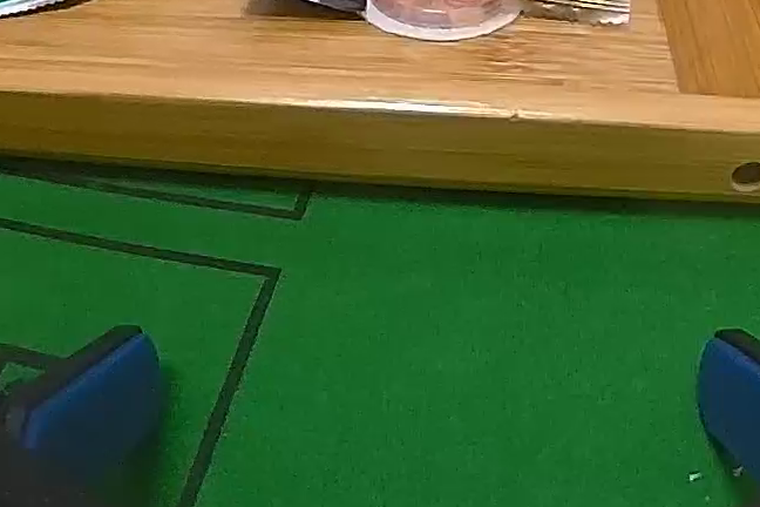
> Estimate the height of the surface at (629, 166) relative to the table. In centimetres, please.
1.6
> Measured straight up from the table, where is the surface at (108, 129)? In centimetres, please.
1.7
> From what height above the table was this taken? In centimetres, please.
14.0
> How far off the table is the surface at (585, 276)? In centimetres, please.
0.0
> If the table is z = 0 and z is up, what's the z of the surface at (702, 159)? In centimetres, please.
1.9
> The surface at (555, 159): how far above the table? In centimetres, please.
1.7
